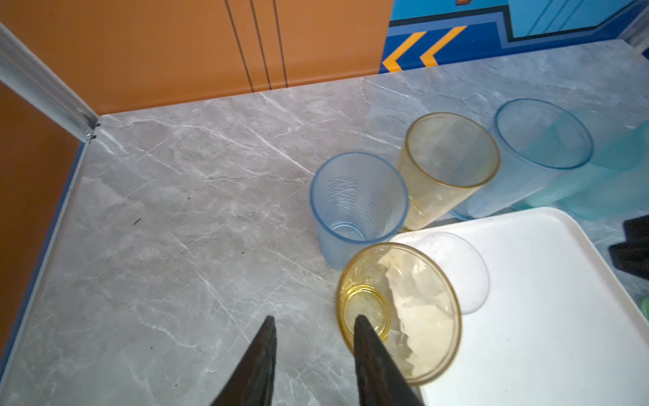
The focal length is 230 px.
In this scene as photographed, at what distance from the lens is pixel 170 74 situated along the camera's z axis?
428 millimetres

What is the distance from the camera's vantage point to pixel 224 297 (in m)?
0.291

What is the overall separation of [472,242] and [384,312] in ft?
0.505

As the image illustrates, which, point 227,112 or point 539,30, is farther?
point 539,30

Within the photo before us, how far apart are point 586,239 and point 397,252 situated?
311 millimetres

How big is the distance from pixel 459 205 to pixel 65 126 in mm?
697

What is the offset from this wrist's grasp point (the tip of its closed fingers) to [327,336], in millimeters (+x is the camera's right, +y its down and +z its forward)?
(14, 101, 175)

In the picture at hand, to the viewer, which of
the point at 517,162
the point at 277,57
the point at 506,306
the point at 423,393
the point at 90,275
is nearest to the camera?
the point at 517,162

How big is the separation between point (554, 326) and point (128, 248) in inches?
21.68

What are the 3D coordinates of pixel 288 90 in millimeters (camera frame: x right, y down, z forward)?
(-56, -203, 457)

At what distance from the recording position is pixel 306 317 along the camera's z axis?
0.278 metres

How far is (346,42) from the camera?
43.5cm

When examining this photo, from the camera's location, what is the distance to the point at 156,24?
1.185ft

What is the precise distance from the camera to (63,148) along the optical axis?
42.5 cm

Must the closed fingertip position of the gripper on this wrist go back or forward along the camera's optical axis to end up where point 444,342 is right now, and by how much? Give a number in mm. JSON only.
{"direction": "forward", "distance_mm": 59}

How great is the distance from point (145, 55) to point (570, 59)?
0.828 m

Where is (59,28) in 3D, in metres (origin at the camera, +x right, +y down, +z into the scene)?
(-0.389, -0.242, 0.344)

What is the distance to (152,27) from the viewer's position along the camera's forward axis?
1.190ft

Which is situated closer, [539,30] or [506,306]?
[506,306]

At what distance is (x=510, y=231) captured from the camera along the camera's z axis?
313 mm

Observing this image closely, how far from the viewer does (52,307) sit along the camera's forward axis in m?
0.292

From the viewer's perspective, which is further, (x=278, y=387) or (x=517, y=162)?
(x=278, y=387)

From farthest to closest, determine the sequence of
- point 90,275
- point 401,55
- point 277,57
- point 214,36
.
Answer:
point 401,55
point 277,57
point 214,36
point 90,275

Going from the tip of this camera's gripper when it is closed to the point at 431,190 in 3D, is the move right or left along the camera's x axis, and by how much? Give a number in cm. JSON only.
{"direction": "right", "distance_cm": 10.5}

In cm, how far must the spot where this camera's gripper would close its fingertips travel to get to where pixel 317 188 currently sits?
12.4

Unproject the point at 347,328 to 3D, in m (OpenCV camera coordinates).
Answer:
(0.021, 0.081, 0.152)

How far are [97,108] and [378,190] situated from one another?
57.5cm
